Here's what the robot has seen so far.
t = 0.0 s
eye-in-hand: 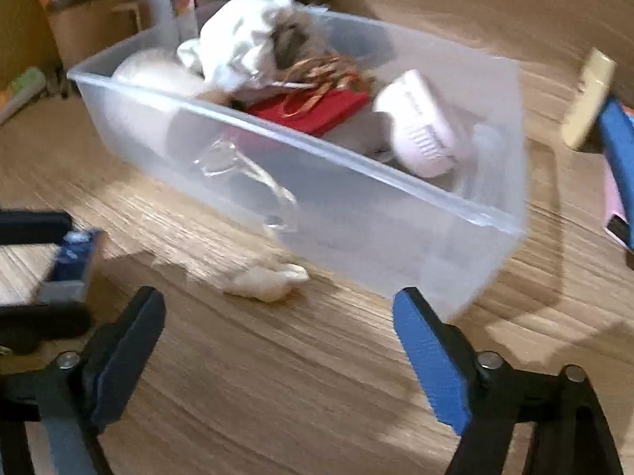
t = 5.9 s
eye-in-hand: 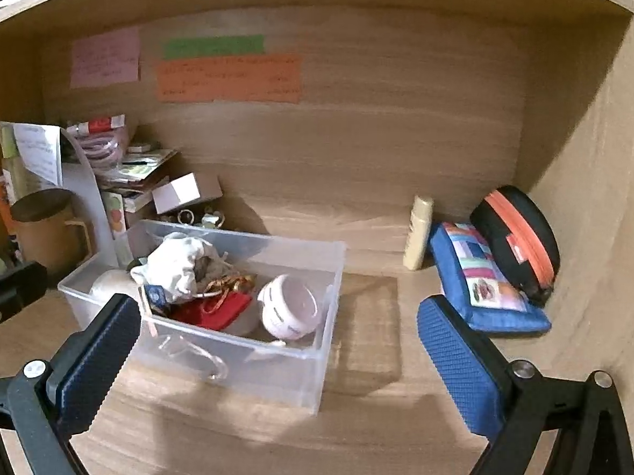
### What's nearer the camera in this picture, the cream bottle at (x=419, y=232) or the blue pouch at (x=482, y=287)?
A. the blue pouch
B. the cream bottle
A.

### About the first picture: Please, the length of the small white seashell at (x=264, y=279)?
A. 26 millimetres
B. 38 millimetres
B.

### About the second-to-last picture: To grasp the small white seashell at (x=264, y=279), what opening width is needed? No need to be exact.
16 millimetres

